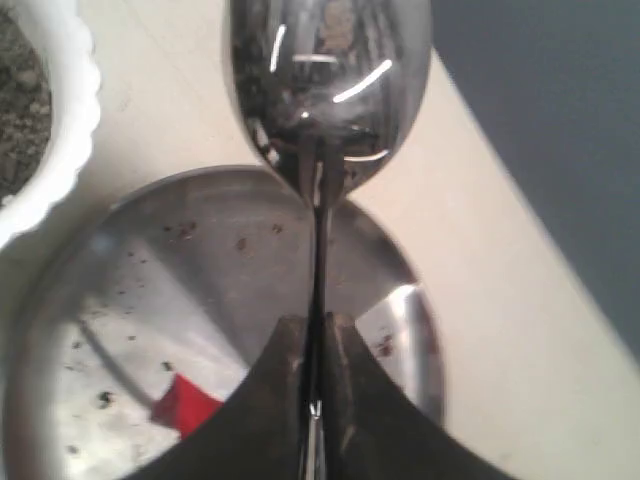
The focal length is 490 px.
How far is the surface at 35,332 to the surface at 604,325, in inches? about 18.8 inches
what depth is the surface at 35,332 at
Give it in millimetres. about 232 millimetres
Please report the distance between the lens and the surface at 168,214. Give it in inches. about 10.4 inches
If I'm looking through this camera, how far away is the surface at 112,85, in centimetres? about 26.1 centimetres
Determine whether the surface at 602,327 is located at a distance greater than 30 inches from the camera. no
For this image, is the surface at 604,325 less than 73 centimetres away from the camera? yes
